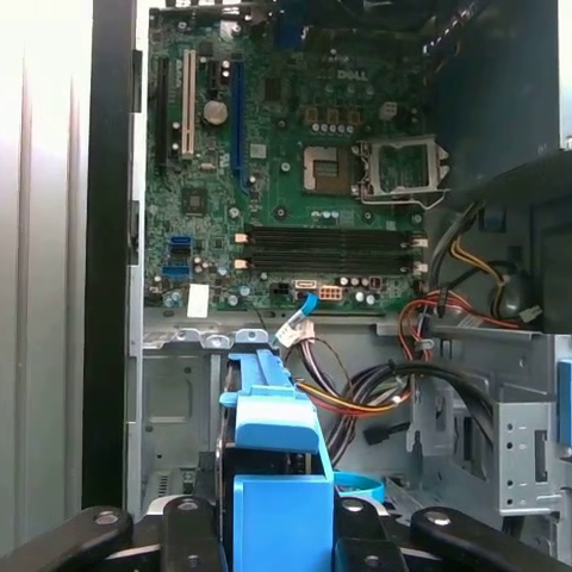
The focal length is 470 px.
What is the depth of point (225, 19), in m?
0.398
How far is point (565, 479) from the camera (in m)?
0.256
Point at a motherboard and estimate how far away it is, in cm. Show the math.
Location: (287, 134)
Edge pixels: (288, 308), (296, 30)
Apparent span = √((296 - 288)² + (308 - 30)²) = 278 px
Physical span ≈ 23.3 cm
Depth = focal length · physical span / apparent span = 470 · 23.3 / 278 = 39.4 cm
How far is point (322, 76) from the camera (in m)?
0.402
